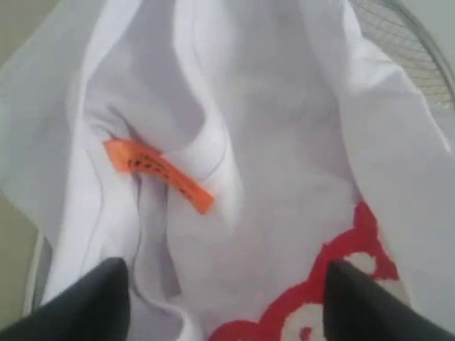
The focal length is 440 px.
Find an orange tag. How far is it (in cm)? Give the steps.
Location: (158, 174)
Edge pixels: (104, 143), (214, 200)
Size in pixels = √((214 − 104)² + (200 − 143)²) = 124 px
Physical size ≈ 5.3 cm
Depth = focal length × physical size / size in pixels = 440 × 5.3 / 124 = 18.8 cm
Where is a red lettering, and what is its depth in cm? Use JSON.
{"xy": [312, 332], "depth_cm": 21.3}
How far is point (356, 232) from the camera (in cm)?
22.7
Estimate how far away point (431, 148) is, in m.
0.223
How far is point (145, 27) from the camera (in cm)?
19.0
